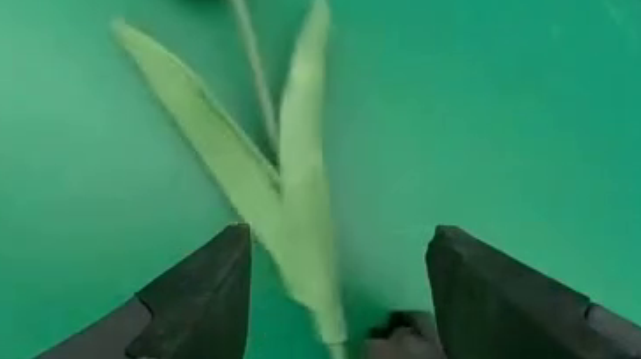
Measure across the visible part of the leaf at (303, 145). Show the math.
Physical size ≈ 8.6 cm
Edge pixels: (298, 35), (312, 313)
Apparent size = sqrt((312 - 298)^2 + (313 - 35)^2) = 278 px
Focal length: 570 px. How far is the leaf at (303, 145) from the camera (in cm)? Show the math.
Distance = focal length * physical size / apparent size = 570 * 8.6 / 278 = 17.6 cm
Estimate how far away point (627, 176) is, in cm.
19.6
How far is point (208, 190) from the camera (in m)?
0.18
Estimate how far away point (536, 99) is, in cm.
19.8
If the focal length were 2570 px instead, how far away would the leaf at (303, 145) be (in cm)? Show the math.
Distance = focal length * physical size / apparent size = 2570 * 8.6 / 278 = 79.5 cm
